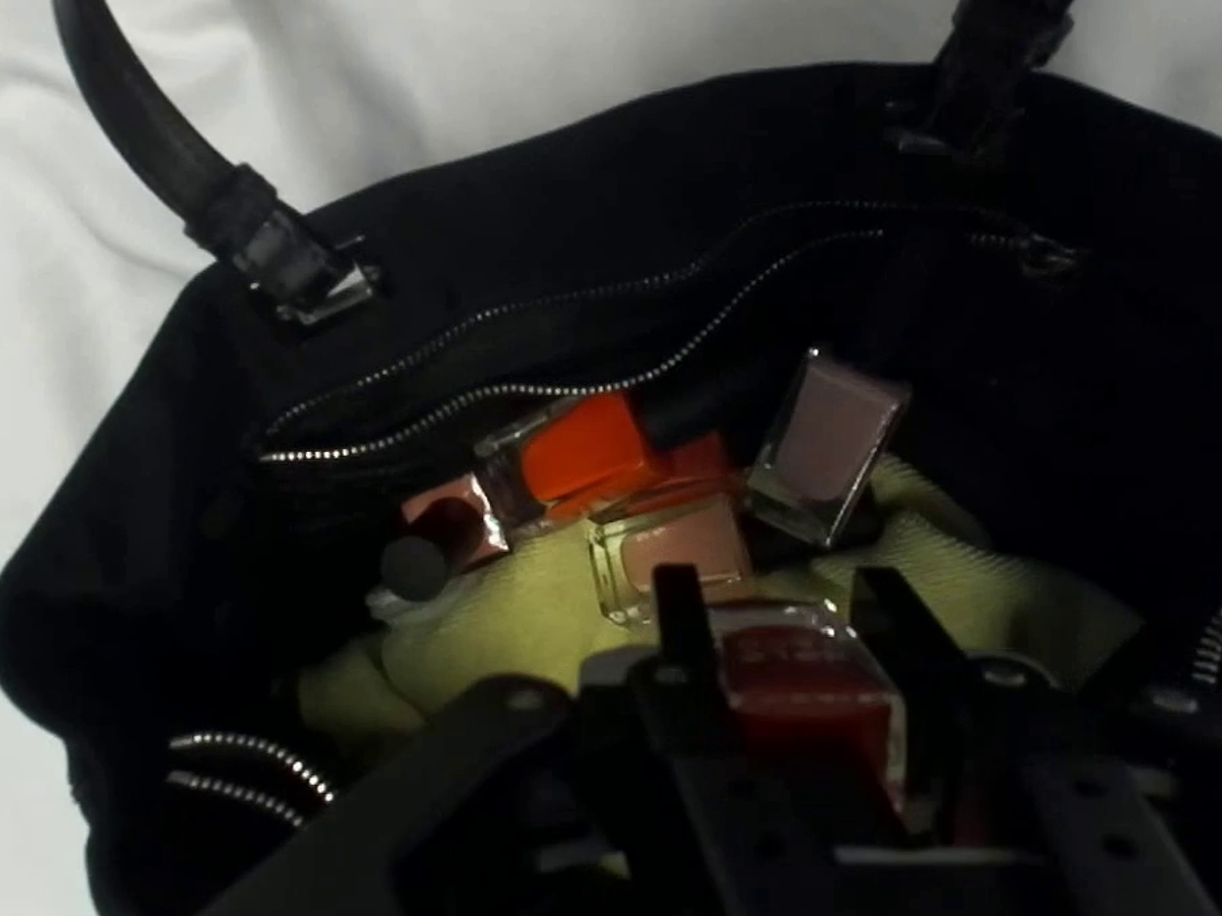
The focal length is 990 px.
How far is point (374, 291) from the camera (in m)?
0.210
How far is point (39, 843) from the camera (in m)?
0.412
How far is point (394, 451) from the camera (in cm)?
23.6
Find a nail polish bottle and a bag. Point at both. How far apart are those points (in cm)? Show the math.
Nail polish bottle: pixel (845, 407), depth ≈ 23.5 cm
Bag: pixel (953, 221), depth ≈ 21.9 cm
Offset across the image ≈ 4.5 cm
Depth offset = 23.5 - 21.9 = 1.6 cm
Distance = √(offset across the image² + depth offset²) = √(4.5² + 1.6²) = 4.8 cm
